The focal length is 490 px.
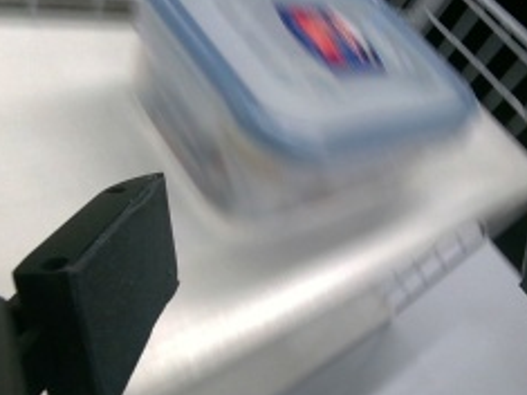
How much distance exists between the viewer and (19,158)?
1.287 ft

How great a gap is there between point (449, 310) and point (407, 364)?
100 millimetres

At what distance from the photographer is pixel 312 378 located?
37.5 centimetres

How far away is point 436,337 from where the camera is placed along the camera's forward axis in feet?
1.50

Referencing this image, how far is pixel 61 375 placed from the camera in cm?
7.8

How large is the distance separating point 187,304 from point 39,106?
220 millimetres

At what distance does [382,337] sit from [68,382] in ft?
1.28

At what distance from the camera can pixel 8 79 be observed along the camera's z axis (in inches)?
17.29

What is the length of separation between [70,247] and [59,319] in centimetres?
1.1

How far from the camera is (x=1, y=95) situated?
42.6 cm

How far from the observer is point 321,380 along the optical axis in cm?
37.6

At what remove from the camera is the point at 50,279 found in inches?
2.84

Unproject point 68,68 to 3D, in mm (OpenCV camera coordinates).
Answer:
(-178, -119, 479)

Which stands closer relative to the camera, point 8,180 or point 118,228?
point 118,228

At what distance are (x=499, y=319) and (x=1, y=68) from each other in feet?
1.80

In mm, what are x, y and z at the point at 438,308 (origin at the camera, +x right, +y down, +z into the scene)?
(183, 116, 486)

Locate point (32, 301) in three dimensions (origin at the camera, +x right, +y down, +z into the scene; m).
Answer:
(-0.033, 0.015, 0.074)

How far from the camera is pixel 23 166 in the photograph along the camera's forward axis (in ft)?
1.27

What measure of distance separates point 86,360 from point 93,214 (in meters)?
0.03
